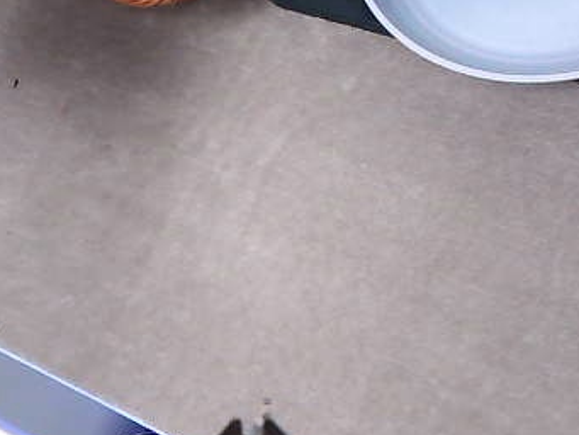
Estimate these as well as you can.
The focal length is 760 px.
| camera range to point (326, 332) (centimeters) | 39.0 |
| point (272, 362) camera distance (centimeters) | 39.3 |
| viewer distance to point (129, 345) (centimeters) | 41.7 |
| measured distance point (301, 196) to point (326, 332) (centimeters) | 7.6 |
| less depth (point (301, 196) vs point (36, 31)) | point (301, 196) |
